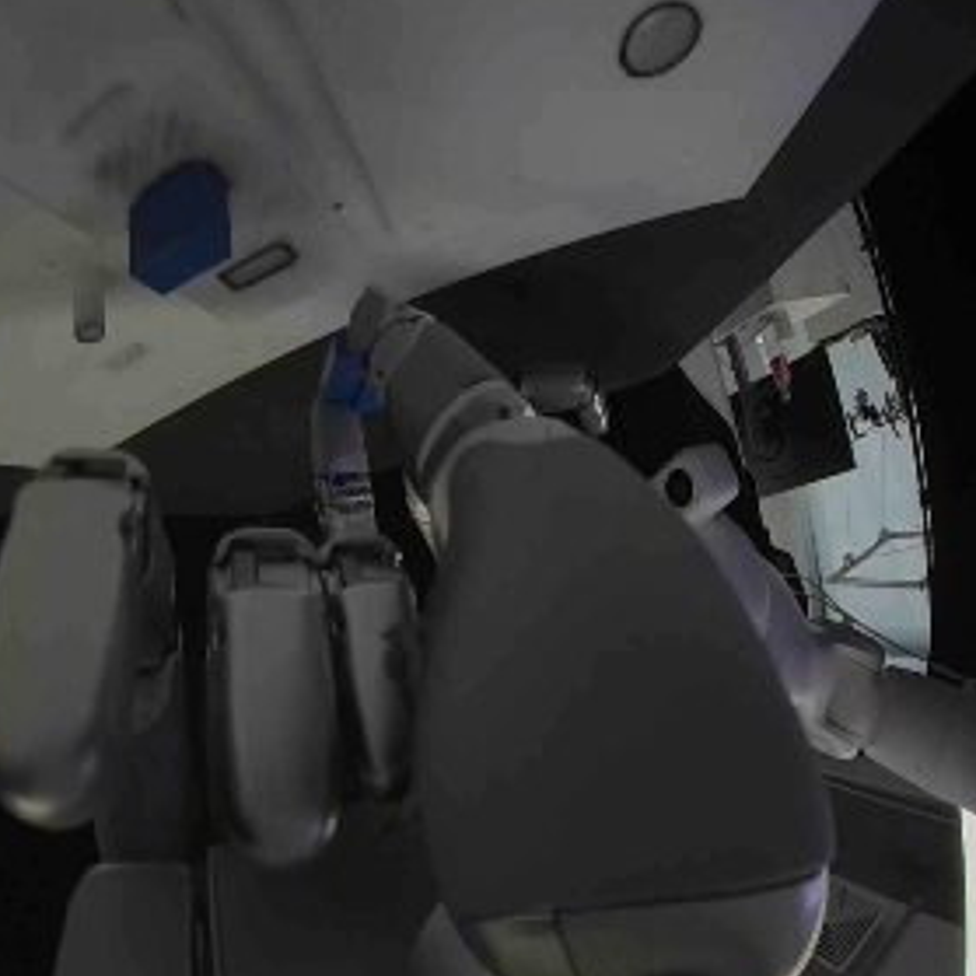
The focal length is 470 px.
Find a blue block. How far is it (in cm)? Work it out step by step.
Location: (180, 225)
Edge pixels: (180, 166), (180, 285)
Size in pixels = 285 - 166 = 119 px
Physical size ≈ 2.3 cm
Distance = focal length · physical size / size in pixels = 470 · 2.3 / 119 = 9.1 cm
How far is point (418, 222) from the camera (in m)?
0.147
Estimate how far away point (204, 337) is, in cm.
16.9
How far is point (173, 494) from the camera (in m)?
0.369
